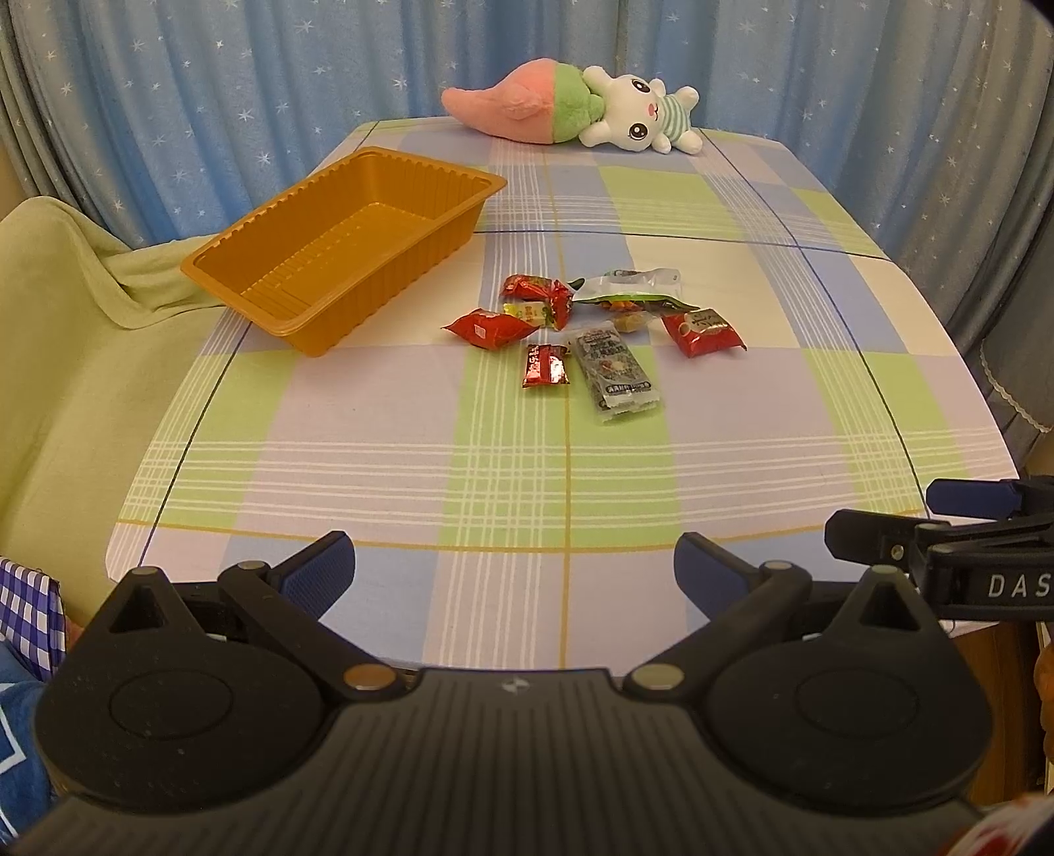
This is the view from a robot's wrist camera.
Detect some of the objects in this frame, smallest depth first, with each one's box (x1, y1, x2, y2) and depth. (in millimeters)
- clear snack packet: [569, 322, 660, 421], 342 mm
- red snack packet: [522, 344, 569, 388], 361 mm
- red snack packet: [662, 309, 746, 358], 363 mm
- red snack packet: [443, 309, 536, 350], 373 mm
- clear snack packet: [611, 311, 652, 334], 390 mm
- red snack packet: [501, 274, 573, 331], 400 mm
- clear snack packet: [570, 268, 699, 313], 406 mm
- orange plastic basket: [181, 147, 507, 356], 473 mm
- pink green plush toy: [441, 59, 703, 154], 566 mm
- white bunny plush toy: [578, 66, 703, 154], 590 mm

